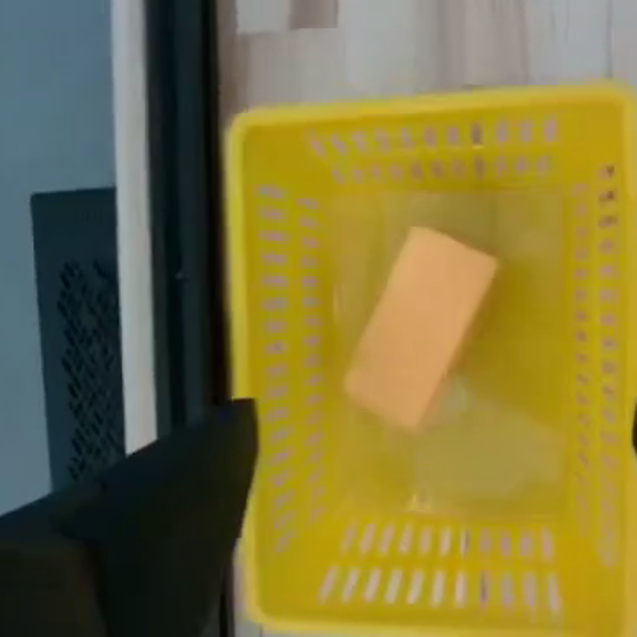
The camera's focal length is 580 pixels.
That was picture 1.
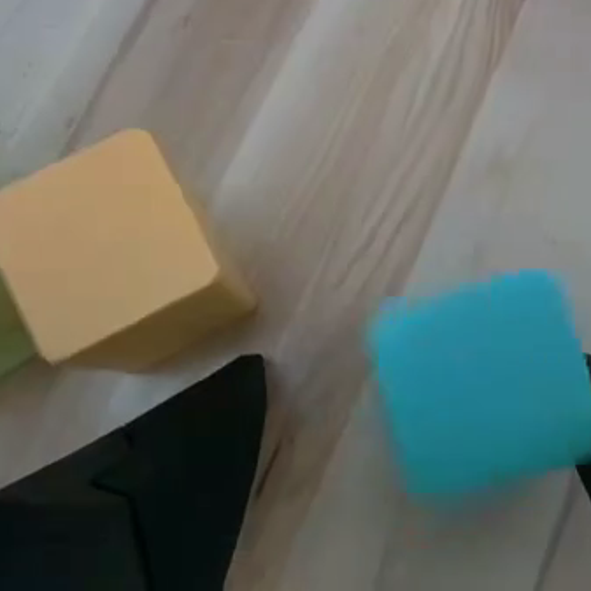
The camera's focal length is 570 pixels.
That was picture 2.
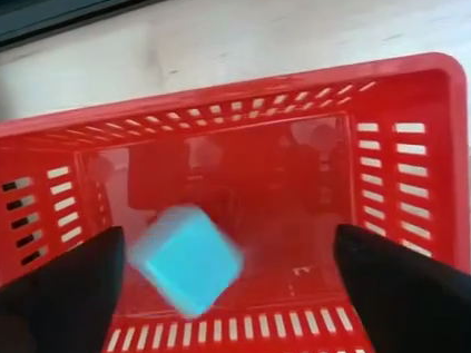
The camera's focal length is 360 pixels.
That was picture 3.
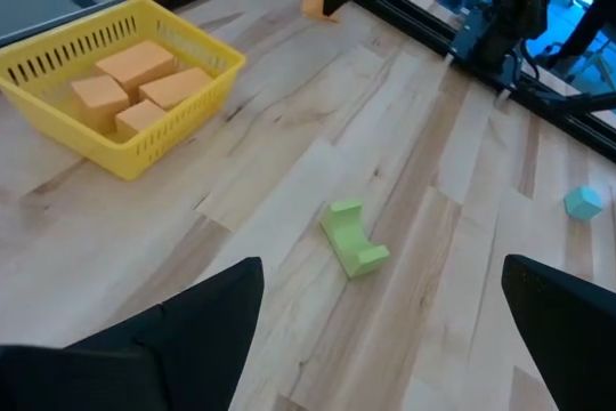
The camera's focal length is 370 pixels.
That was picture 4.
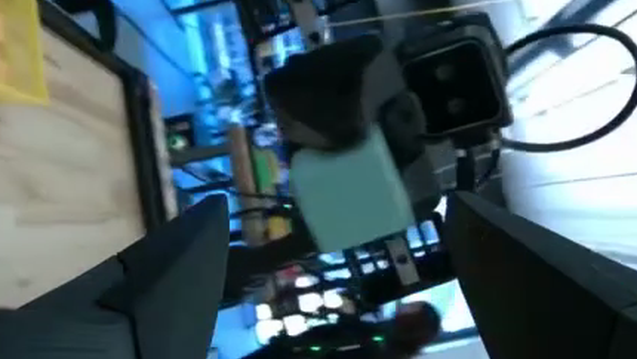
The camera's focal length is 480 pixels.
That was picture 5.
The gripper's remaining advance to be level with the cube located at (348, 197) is 4.8cm.
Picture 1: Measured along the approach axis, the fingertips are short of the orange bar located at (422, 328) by 7.3cm.
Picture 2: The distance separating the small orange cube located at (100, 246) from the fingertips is 6.0cm.
